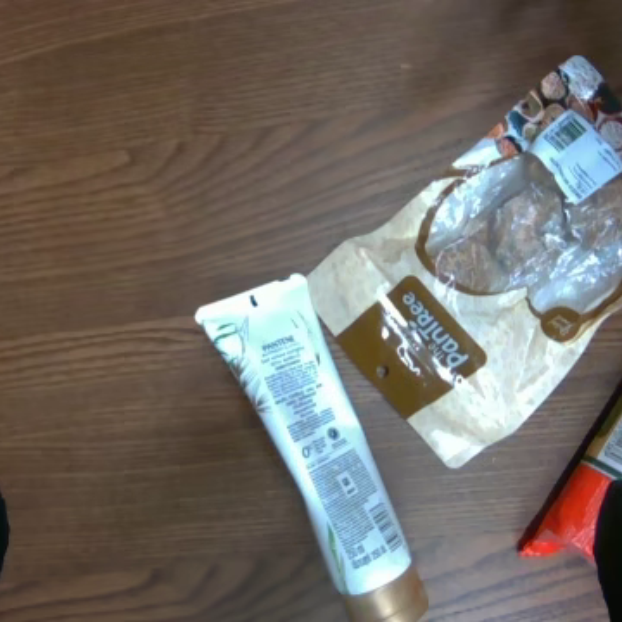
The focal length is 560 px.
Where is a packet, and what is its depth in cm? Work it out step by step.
Position in the image: (465, 299)
Edge pixels: (442, 176), (585, 344)
Span in the image = √((585 - 442)² + (344 - 176)²) = 221 px
Physical span ≈ 13.4 cm
Depth = focal length × physical span / span in the image = 560 × 13.4 / 221 = 34.0 cm
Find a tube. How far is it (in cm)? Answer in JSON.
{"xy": [261, 325], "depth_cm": 34.5}
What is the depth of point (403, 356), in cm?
34.7
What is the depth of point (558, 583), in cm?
34.4
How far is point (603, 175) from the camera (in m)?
0.334
